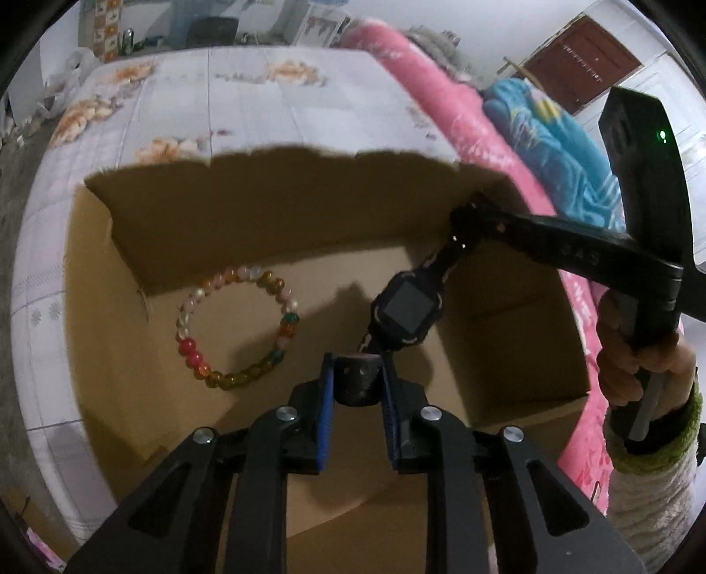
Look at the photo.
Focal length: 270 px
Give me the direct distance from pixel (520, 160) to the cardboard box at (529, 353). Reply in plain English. I get 20.0 inches.
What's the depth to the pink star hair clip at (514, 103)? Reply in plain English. This image doesn't seem to have a pink star hair clip in it.
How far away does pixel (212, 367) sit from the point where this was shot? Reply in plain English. Estimated at 6.2 inches.
